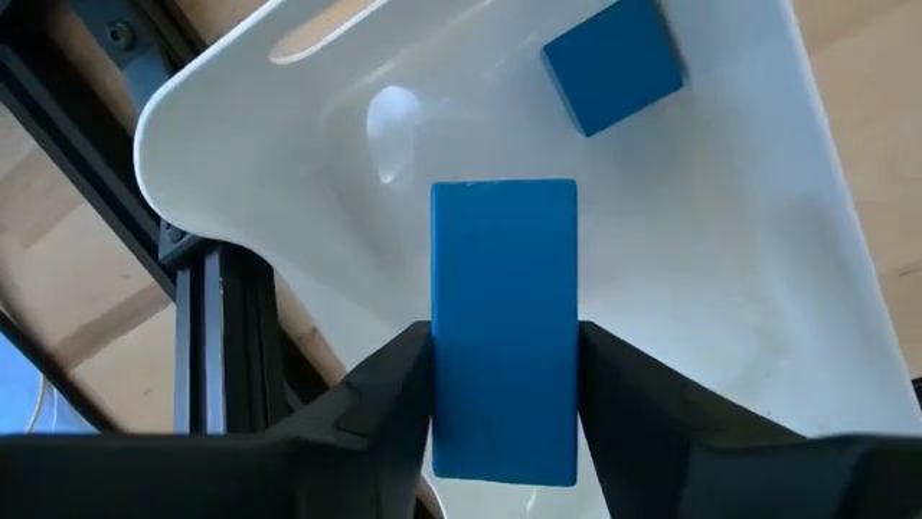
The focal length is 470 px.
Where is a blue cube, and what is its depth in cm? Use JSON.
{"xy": [612, 59], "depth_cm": 13.9}
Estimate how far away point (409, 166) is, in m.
0.180
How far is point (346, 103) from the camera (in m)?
0.179
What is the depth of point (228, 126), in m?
0.125
